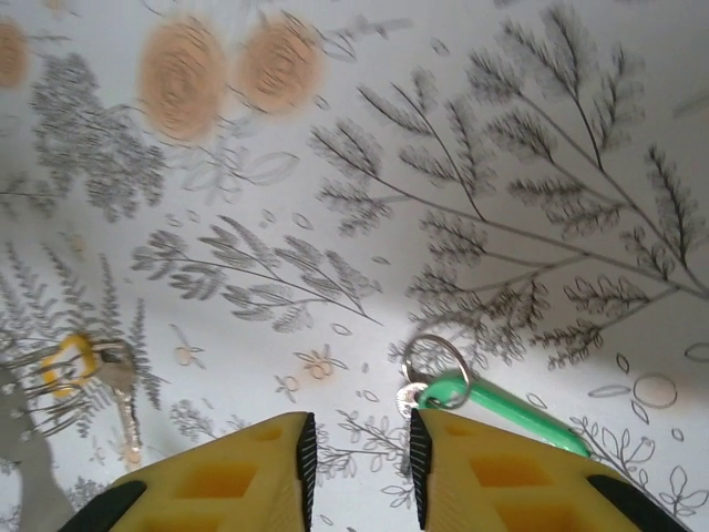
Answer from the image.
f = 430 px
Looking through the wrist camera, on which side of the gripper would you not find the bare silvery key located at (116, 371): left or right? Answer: Right
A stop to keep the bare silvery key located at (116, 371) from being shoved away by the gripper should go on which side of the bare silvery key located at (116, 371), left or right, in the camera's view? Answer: Left
